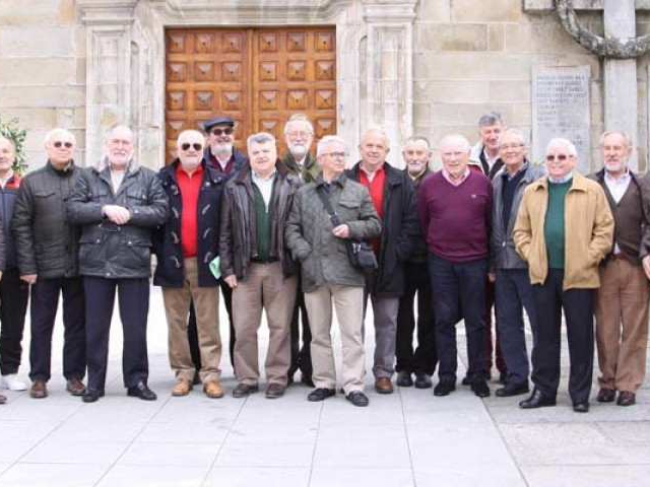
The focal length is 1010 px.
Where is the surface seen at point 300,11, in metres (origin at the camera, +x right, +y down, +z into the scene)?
(-0.33, -3.09, 13.49)

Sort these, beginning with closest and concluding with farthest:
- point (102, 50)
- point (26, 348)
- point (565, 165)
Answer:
point (565, 165)
point (26, 348)
point (102, 50)

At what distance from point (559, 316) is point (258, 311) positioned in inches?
79.5

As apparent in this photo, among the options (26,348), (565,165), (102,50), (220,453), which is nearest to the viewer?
(220,453)

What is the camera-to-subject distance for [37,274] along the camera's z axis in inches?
269

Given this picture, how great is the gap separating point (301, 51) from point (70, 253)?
7.51 metres

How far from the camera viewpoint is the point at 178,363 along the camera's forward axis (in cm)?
707

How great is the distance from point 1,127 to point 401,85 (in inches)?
199

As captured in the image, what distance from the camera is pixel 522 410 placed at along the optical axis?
20.8 feet

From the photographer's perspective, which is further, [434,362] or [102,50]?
[102,50]

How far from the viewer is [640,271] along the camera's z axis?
644cm

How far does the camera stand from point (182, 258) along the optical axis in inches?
271

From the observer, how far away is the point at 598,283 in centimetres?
636

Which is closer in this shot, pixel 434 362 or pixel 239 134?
pixel 434 362

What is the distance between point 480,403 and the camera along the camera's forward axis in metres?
6.58

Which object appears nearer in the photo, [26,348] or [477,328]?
[477,328]

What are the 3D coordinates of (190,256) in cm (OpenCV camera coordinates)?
(-92, 9, 693)

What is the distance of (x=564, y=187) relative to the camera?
21.0 ft

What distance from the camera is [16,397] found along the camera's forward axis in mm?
6847

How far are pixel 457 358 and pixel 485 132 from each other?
1.72 metres

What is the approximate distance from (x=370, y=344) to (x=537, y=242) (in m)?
3.00

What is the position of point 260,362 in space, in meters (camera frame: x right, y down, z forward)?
(-0.52, 0.96, 8.14)

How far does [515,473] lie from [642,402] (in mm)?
1986
